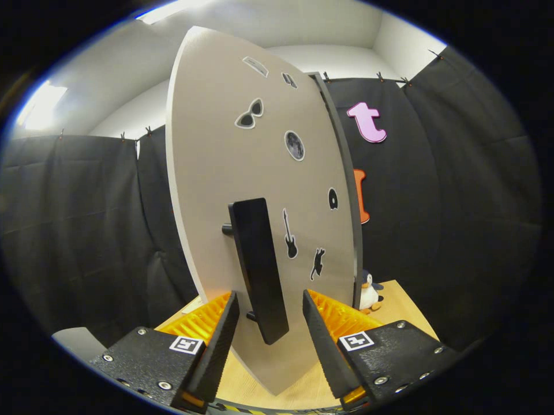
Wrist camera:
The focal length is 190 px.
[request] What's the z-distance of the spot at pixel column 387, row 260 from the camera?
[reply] Close to 80.4 cm.
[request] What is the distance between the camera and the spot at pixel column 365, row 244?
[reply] Its depth is about 83.2 cm.
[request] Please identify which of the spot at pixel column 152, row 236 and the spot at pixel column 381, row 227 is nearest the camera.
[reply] The spot at pixel column 381, row 227, it seems.
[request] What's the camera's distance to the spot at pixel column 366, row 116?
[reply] Roughly 76.5 cm.
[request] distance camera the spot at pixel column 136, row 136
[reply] The spot at pixel column 136, row 136 sits about 105.5 cm away.
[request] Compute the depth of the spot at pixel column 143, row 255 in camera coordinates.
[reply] Looks like 89.5 cm.
